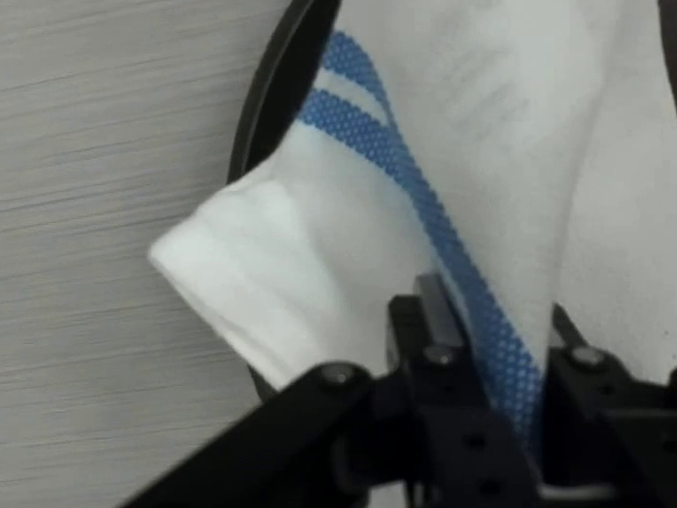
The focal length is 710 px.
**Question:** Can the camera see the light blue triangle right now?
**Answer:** Nope.

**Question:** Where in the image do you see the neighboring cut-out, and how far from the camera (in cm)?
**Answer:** Neighboring cut-out not found.

